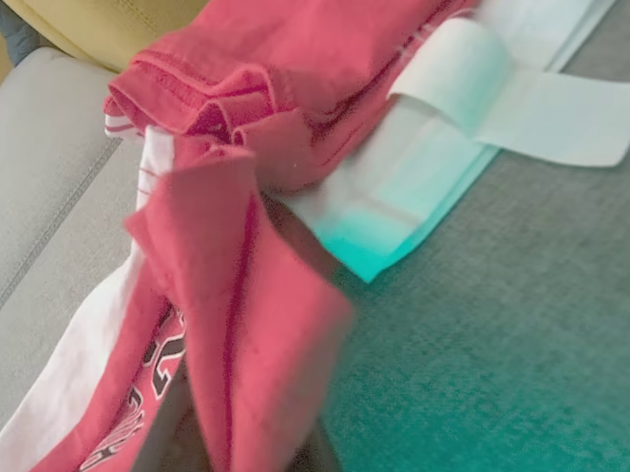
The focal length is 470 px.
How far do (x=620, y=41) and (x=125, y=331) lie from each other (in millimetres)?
150

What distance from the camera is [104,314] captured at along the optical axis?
0.13m

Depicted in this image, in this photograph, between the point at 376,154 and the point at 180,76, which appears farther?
the point at 180,76

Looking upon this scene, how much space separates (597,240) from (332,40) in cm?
9.1

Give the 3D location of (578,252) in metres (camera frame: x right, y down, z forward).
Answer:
(0.056, 0.004, 0.110)

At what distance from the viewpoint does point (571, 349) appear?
0.332 ft

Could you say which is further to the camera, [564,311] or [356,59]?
[356,59]

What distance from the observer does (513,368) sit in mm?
105

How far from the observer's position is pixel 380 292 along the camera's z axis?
129 mm

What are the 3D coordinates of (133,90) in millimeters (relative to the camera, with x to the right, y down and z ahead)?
(-69, -56, 174)

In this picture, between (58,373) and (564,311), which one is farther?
(58,373)

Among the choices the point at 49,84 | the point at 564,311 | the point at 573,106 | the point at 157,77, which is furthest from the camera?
the point at 49,84

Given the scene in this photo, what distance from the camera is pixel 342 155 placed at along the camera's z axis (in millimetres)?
136

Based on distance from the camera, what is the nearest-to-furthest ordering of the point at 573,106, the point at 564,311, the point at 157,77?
the point at 564,311 < the point at 573,106 < the point at 157,77

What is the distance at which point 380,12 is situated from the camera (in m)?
0.15

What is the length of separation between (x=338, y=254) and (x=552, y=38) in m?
0.08

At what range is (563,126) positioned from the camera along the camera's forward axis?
0.12 m

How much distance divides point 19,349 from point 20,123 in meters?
0.86

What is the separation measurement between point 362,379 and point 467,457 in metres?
0.03

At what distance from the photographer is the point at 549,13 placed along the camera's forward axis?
0.14 metres

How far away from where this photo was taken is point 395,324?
123 millimetres

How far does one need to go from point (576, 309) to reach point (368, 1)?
0.11 m

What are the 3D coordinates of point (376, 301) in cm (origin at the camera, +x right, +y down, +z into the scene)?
(1.6, 1.8, 12.9)
